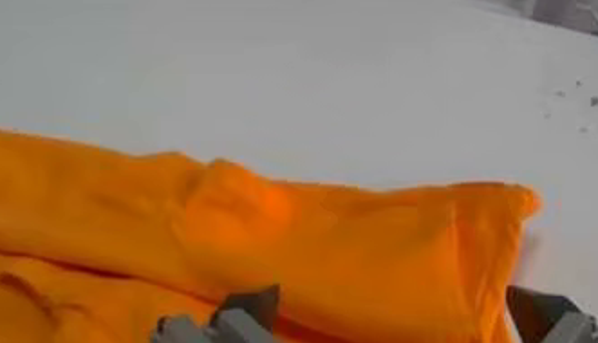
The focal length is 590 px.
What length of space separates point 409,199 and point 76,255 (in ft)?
0.605

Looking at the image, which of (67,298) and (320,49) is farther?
(320,49)

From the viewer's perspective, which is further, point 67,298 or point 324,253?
point 324,253

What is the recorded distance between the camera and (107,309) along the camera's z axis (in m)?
0.291

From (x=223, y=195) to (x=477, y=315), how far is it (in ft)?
0.512

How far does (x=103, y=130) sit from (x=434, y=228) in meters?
0.229

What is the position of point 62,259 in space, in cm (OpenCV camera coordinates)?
(-11.8, 4.4, 31.5)

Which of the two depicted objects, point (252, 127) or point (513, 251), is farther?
point (252, 127)

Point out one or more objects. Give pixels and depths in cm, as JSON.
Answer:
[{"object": "orange T-shirt", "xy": [143, 239], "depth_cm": 33.0}]

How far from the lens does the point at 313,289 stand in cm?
30.5

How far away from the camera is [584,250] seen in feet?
1.119

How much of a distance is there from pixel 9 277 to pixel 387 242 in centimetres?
18.8

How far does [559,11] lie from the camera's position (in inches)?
70.02

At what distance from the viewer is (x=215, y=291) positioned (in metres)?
0.306

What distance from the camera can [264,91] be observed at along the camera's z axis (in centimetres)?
46.3

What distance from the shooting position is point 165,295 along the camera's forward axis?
30.1 centimetres

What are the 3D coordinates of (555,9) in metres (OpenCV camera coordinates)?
(0.812, -0.512, 1.780)

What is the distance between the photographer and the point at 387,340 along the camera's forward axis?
0.283 m
